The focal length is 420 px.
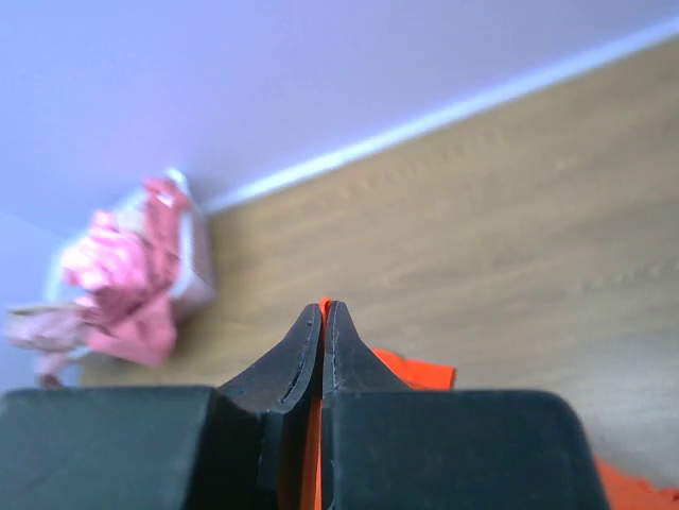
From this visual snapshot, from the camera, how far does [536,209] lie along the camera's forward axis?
48.5cm

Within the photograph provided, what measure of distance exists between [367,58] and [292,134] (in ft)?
0.580

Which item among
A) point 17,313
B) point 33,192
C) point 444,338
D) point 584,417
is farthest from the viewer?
point 33,192

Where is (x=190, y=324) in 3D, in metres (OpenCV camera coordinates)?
(-0.246, 0.108, 0.681)

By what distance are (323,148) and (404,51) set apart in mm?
208

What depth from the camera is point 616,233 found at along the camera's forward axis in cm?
43.4

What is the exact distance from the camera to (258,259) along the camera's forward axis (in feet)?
2.186

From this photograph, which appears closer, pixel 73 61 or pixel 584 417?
pixel 584 417

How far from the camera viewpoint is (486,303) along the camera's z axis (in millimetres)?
470

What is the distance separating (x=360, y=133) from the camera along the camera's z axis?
2.230 feet

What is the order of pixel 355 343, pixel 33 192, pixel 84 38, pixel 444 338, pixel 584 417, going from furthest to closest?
pixel 33 192 > pixel 84 38 > pixel 444 338 > pixel 584 417 > pixel 355 343

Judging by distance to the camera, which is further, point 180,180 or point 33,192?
point 33,192

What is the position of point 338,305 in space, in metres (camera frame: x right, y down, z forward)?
(-0.001, 0.016, 0.138)

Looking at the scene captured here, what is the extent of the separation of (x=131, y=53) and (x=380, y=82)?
0.336 metres

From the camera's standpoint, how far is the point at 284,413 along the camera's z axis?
1.88 inches

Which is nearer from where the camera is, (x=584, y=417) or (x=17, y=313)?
(x=584, y=417)

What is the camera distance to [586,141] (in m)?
0.489

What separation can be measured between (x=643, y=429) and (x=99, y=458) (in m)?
0.455

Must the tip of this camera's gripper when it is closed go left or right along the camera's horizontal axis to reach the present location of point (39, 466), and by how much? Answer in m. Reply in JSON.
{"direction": "left", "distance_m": 0.017}

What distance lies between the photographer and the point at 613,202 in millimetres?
447

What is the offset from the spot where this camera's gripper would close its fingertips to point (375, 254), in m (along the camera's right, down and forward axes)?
(0.050, -0.024, 0.417)

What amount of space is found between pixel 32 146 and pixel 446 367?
0.730m

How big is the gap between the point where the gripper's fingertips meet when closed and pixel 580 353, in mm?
359

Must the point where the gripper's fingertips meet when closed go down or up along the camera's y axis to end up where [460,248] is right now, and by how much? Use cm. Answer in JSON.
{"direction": "up", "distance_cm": 3.1}

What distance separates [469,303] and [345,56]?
1.185ft

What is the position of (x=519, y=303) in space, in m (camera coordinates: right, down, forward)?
(0.193, 0.049, 0.453)

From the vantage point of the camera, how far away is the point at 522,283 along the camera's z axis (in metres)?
0.459
